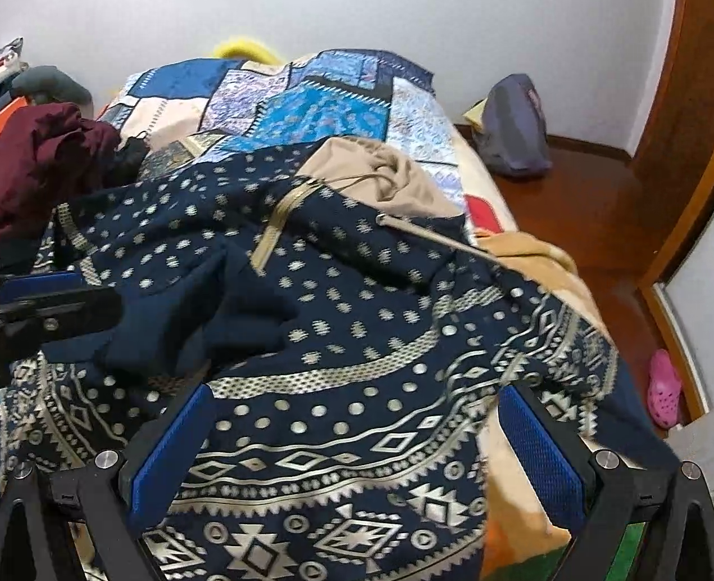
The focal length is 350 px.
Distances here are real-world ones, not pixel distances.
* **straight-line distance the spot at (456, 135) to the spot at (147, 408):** 61.4 centimetres.
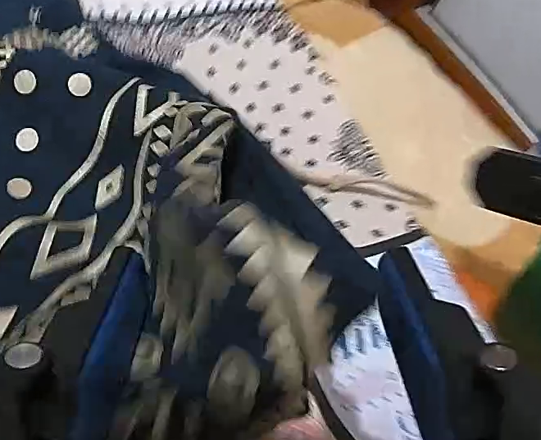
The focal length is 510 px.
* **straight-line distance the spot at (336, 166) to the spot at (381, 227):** 4.7 centimetres.
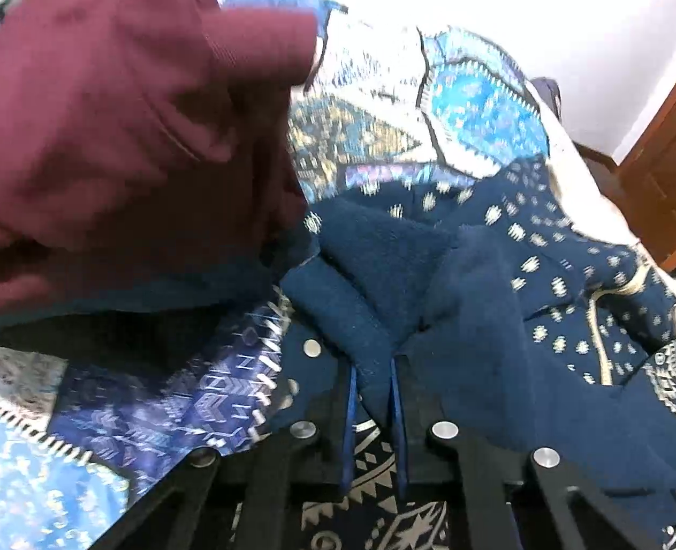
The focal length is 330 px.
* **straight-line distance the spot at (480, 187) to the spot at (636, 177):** 206.3 centimetres.
